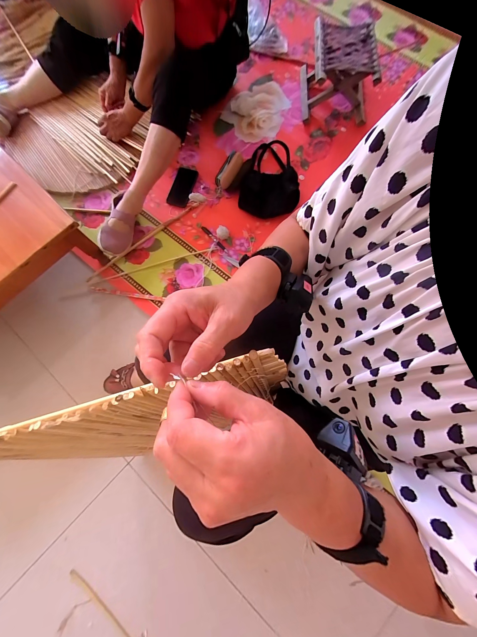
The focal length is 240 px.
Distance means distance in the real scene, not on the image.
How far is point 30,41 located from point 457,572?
1818 mm

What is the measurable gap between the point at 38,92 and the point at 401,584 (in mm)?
1511

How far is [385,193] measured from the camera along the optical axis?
0.717ft

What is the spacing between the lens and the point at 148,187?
2.776 feet

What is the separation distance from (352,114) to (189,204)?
0.797 metres

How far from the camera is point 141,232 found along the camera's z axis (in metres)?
0.876

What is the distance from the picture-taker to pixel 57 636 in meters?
0.646

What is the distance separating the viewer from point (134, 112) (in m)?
0.830

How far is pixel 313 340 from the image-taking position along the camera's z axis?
38.5 cm

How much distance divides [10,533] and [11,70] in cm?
163.2

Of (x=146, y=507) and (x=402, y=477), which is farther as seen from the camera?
(x=146, y=507)

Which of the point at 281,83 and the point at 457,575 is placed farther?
the point at 281,83

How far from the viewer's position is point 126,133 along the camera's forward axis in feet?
2.850

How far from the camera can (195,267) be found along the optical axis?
847 millimetres

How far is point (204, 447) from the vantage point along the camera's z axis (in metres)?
0.131

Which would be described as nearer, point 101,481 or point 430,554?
point 430,554

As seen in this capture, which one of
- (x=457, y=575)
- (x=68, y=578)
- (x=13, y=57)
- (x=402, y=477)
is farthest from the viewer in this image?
(x=13, y=57)

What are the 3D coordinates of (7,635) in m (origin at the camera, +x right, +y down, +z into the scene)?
(-0.619, 0.846, 0.640)

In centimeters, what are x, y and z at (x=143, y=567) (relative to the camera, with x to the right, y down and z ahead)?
(-26.9, 70.2, 67.6)

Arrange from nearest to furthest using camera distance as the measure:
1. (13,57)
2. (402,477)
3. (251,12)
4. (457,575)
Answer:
(457,575) < (402,477) < (13,57) < (251,12)

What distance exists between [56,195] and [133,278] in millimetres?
425

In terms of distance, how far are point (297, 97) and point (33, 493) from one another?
174.8 centimetres

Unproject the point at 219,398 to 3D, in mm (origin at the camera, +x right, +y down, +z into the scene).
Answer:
(-13, 56, 166)
